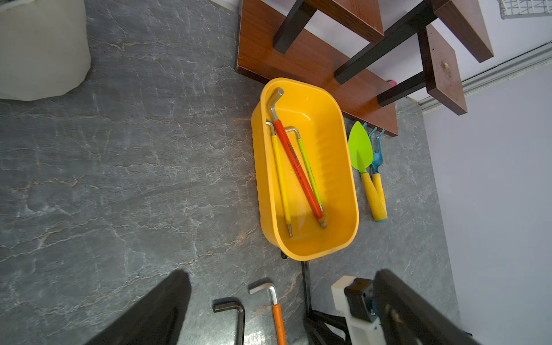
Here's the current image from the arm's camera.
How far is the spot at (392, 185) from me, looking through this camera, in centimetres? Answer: 50.6 centimetres
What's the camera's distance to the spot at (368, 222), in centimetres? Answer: 42.7 centimetres
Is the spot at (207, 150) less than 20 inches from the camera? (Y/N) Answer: Y
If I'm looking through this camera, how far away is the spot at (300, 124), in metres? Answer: 0.366 metres
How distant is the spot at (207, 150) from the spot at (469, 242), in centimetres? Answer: 77.7 centimetres
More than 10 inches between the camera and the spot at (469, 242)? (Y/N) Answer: Y
